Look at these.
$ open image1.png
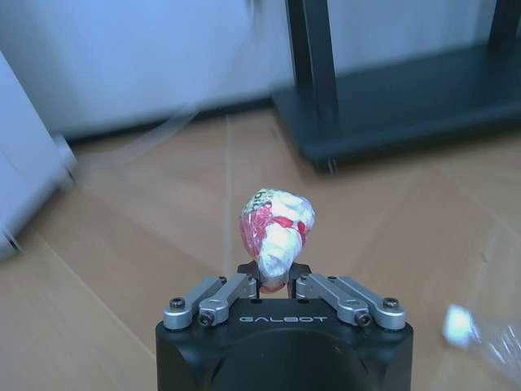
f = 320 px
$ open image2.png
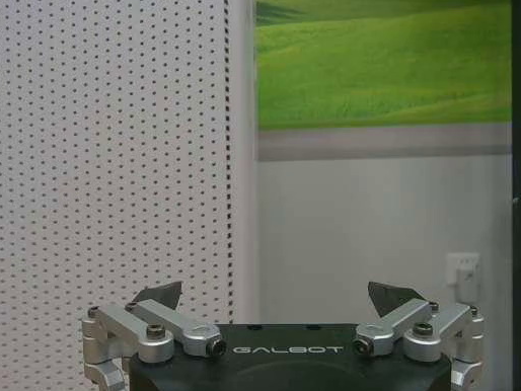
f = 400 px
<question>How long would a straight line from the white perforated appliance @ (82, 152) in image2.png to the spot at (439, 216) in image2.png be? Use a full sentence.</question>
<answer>In the real scene, the white perforated appliance @ (82, 152) in image2.png and the spot at (439, 216) in image2.png are separated by 88.1 cm, point to point.</answer>
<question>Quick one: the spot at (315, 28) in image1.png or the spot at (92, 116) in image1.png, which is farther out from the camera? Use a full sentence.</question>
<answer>Of the pair the spot at (92, 116) in image1.png and the spot at (315, 28) in image1.png, the one farther out is the spot at (92, 116) in image1.png.</answer>
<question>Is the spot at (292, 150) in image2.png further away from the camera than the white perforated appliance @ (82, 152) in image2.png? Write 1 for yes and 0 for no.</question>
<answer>1</answer>
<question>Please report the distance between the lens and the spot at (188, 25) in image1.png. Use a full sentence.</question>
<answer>Along the camera's viewing axis, the spot at (188, 25) in image1.png is 84.3 cm out.</answer>
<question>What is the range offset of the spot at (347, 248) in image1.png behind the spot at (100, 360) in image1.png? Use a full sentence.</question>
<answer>The camera's distance to the spot at (347, 248) in image1.png is greater than its distance to the spot at (100, 360) in image1.png by 8.0 cm.</answer>
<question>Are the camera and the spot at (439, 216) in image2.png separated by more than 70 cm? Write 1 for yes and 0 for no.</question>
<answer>1</answer>
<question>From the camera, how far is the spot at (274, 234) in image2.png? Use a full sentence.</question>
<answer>The spot at (274, 234) in image2.png sits 108.7 cm from the camera.</answer>
